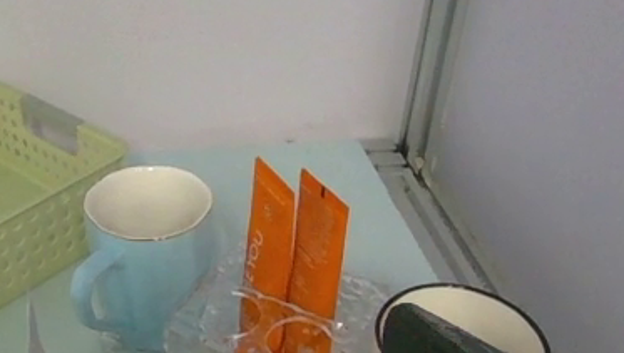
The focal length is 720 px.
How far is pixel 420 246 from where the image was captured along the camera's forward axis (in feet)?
2.118

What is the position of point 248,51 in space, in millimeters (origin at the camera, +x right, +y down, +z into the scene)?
(-65, -122, 717)

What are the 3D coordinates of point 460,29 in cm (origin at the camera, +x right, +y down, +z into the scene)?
(13.3, -13.6, 72.4)

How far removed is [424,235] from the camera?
2.207 ft

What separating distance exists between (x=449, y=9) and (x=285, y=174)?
0.215 metres

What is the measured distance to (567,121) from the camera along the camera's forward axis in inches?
22.58

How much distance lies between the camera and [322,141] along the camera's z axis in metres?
0.768

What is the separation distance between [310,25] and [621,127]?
30.8 cm

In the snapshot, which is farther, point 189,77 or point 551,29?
point 189,77

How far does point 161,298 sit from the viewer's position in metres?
0.444

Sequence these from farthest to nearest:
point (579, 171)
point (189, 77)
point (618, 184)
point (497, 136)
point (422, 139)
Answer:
point (422, 139) > point (189, 77) > point (497, 136) > point (579, 171) > point (618, 184)

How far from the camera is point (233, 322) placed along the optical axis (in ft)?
1.551

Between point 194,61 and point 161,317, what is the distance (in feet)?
1.069

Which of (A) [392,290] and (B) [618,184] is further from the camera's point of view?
(A) [392,290]

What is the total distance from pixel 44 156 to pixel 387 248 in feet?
1.030

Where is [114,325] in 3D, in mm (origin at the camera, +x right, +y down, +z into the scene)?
(-126, 95, 442)

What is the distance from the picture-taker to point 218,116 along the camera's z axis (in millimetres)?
745

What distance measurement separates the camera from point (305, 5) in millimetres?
708

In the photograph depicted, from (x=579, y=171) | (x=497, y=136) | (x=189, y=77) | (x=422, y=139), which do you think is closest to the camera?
(x=579, y=171)

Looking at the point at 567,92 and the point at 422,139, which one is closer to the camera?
the point at 567,92

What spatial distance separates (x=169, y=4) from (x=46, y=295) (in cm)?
29.9

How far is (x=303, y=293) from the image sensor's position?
0.427 meters

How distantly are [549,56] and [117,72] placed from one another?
0.377m
